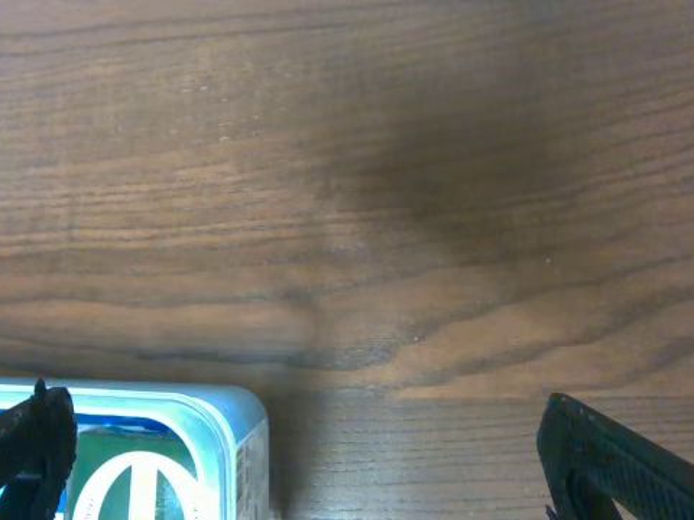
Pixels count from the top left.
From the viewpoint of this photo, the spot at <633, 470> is seven centimetres away.
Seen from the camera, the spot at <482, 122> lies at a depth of twenty-four centimetres.
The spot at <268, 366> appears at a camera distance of twenty-three centimetres.
